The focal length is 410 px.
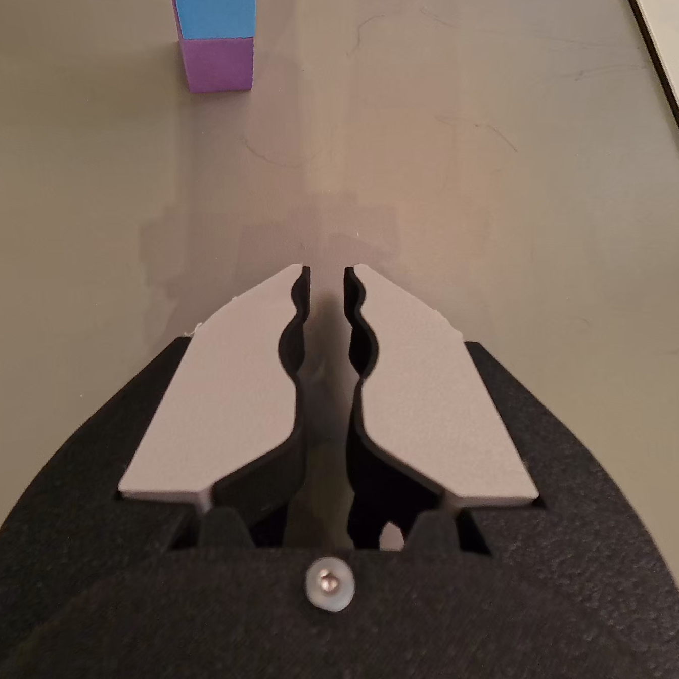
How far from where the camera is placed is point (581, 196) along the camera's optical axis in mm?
189

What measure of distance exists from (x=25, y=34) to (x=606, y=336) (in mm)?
262

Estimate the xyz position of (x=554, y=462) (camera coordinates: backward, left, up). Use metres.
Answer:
(-0.071, -0.036, -0.020)

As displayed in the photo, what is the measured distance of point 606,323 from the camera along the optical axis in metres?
0.180

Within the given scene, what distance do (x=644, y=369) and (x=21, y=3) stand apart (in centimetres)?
29.2

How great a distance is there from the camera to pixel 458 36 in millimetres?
188

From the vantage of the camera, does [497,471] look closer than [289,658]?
No

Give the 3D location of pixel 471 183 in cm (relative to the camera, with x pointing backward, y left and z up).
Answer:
(-17.6, -5.8, 7.0)

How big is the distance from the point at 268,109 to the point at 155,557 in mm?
162

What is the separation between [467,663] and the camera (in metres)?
0.047

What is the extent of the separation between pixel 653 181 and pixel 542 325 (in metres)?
0.106

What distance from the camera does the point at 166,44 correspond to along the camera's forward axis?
153mm

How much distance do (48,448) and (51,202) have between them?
8.2cm

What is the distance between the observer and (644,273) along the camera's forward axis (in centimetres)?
19.0

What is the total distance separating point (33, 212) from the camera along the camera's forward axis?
0.435ft

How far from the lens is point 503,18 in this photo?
197 mm

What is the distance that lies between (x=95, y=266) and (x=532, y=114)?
0.204 meters

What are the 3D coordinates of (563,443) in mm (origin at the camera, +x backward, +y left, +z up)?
(-75, -39, -17)

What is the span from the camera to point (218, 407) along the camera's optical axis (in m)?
0.077
